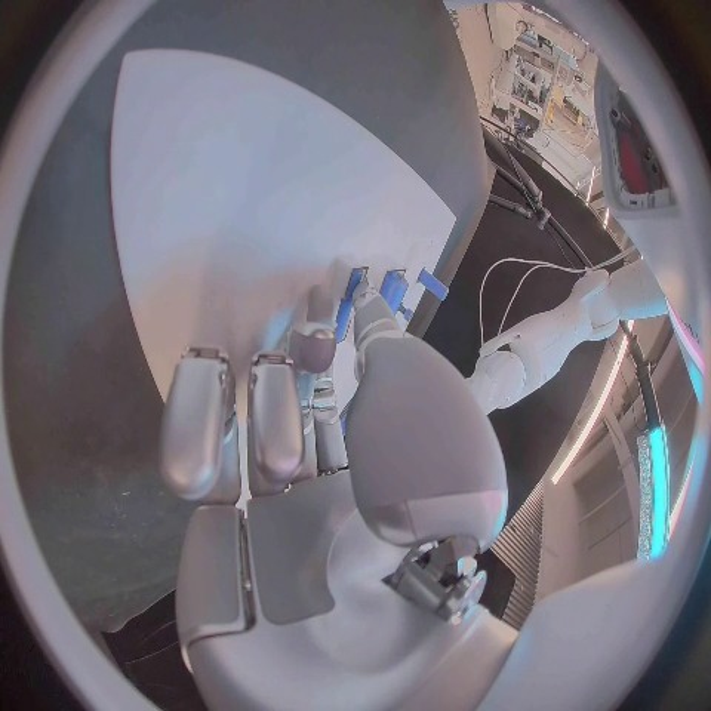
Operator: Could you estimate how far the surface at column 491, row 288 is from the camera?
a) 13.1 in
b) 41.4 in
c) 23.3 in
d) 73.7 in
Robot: c)
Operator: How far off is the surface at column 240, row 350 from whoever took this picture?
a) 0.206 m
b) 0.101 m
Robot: b)
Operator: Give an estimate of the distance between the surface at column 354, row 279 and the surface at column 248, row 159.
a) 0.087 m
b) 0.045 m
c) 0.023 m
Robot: a)
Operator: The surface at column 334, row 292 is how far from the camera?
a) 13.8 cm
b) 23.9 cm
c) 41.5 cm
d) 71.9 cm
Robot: a)
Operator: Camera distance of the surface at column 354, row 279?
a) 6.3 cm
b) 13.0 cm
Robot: b)
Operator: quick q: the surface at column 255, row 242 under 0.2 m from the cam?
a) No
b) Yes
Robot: b)
